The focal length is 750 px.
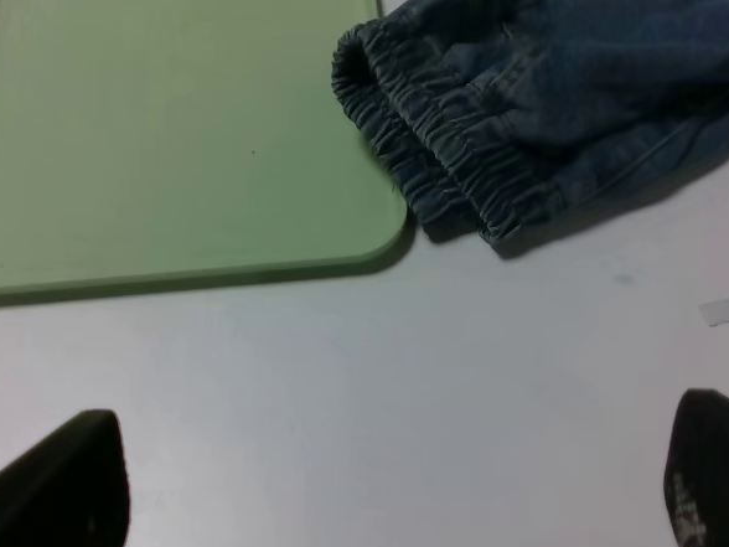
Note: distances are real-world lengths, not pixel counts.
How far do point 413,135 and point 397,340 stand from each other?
102 millimetres

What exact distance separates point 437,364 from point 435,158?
0.10m

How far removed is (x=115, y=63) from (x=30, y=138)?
0.232 feet

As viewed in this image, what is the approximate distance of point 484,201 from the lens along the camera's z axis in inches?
14.01

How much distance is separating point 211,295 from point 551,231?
0.18 metres

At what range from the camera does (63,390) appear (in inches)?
14.19

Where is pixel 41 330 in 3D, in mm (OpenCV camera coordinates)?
(-160, 28, 376)

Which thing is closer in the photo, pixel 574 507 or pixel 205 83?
pixel 574 507

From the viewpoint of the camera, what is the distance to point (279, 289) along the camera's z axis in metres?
0.39

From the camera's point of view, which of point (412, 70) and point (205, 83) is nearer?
point (412, 70)

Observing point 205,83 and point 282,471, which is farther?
point 205,83

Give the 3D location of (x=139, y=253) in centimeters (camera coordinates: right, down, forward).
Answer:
(-11.7, -1.0, 39.5)

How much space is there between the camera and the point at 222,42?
18.62 inches

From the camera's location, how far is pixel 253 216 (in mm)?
408

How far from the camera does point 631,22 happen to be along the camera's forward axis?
397 mm

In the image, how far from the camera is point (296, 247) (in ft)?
1.30

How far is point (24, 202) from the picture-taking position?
40.9 cm

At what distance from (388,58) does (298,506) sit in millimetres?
212

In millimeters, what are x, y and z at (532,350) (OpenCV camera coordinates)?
(83, 38, 373)

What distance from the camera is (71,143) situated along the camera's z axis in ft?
1.41

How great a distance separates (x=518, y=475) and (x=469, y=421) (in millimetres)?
32
